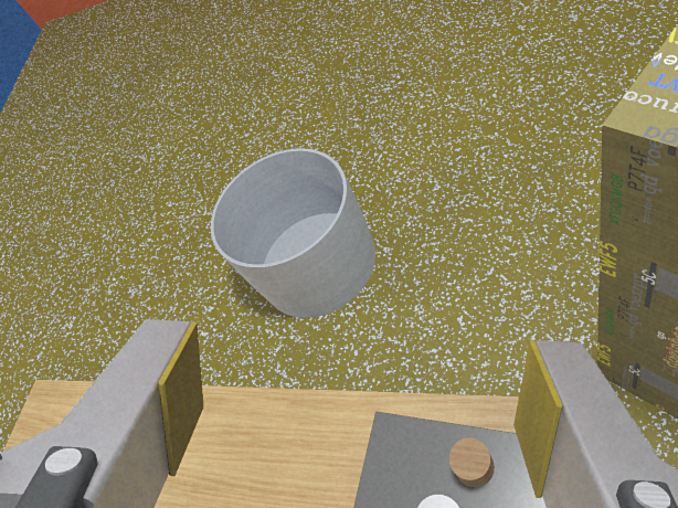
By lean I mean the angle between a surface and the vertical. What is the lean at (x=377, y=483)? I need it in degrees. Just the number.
90

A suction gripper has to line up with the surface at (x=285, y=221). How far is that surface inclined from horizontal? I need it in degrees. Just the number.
86

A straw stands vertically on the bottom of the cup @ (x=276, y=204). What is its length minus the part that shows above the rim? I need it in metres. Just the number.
0.062

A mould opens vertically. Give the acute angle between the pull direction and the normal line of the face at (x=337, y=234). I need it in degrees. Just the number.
89

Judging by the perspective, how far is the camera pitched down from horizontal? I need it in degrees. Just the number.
51

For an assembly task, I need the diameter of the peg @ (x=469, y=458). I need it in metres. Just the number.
0.017

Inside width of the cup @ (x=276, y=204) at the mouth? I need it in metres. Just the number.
0.082

